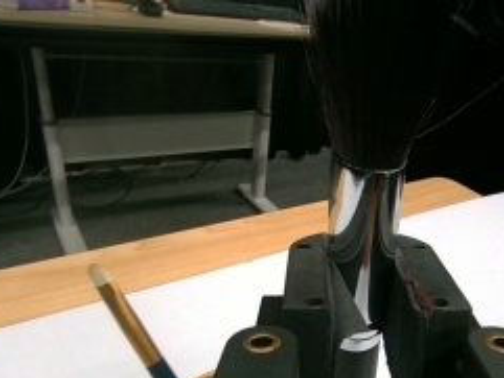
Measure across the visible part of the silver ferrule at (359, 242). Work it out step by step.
Physical span ≈ 1.3 cm
Opposite edges: (329, 239), (394, 246)
Apparent span = √((394 − 329)² + (246 − 239)²) = 65 px
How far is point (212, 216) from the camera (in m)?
1.869
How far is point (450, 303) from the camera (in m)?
0.076
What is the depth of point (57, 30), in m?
0.839
